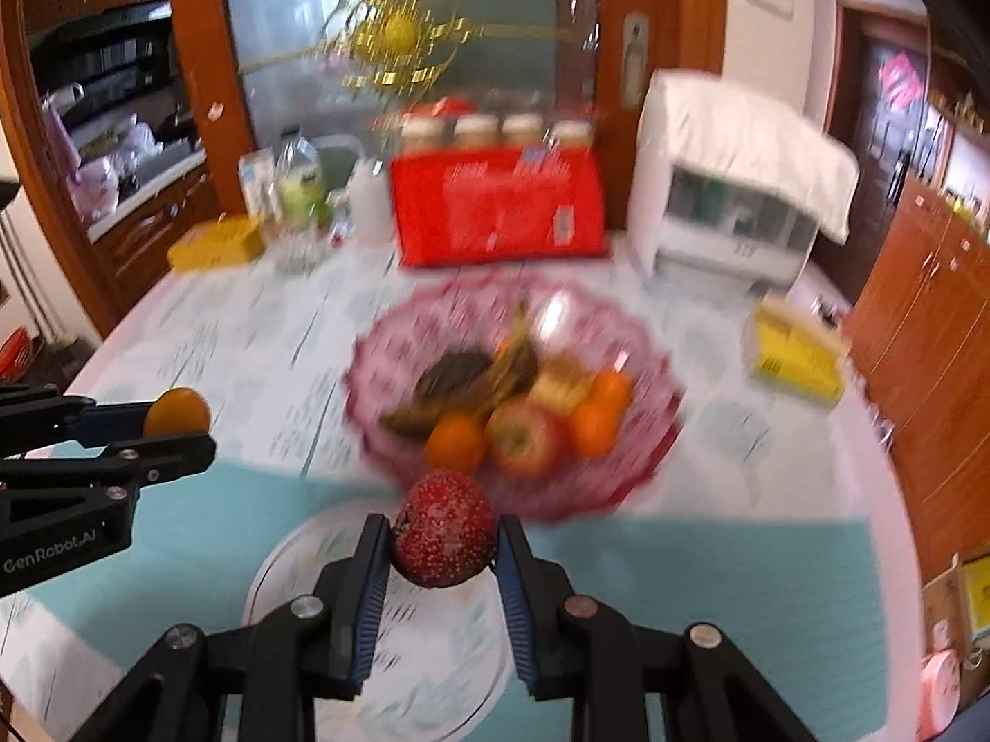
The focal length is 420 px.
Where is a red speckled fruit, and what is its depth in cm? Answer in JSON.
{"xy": [445, 539], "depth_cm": 10.4}
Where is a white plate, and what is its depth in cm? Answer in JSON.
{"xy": [441, 687], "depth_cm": 24.6}
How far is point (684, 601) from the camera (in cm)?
26.5
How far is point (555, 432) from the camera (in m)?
0.286
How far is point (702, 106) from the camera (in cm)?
30.0
